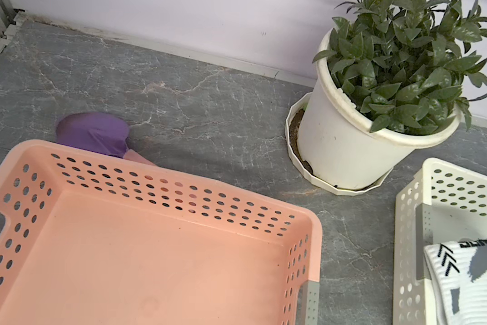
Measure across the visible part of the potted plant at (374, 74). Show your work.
Real size ≈ 16.6 cm
Edges: (318, 51), (470, 115)
Size in pixels = √((470 − 318)² + (115 − 51)²) = 165 px
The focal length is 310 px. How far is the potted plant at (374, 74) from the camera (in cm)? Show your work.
Depth = focal length × real size ÷ size in pixels = 310 × 16.6 ÷ 165 = 31.2 cm
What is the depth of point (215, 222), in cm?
35.7
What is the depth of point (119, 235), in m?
0.340
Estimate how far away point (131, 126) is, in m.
0.410
